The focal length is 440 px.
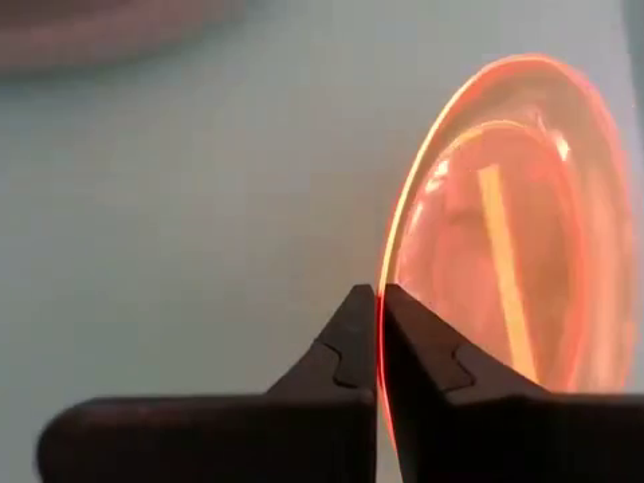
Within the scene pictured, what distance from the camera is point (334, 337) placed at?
7.7cm

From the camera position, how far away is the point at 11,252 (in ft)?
0.391

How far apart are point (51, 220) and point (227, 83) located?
67mm

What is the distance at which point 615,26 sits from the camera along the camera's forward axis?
22.5 cm

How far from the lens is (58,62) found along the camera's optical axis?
126mm

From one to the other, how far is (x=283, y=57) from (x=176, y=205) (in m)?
0.064

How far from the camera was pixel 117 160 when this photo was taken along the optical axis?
13.0cm

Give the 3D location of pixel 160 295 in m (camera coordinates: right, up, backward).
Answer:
(-0.049, -0.017, -0.133)

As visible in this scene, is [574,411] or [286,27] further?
[286,27]

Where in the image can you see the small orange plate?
(519, 230)

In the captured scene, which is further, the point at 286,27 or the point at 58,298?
the point at 286,27

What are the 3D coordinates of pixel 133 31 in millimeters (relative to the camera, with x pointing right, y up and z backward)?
(-57, 64, -134)

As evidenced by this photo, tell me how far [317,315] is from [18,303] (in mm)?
88

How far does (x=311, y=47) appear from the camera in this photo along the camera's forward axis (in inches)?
6.18

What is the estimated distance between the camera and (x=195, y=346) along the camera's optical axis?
13.7 centimetres

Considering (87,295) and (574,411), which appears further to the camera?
(87,295)

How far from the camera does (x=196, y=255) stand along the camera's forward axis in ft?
0.453

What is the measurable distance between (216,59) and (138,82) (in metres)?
0.026
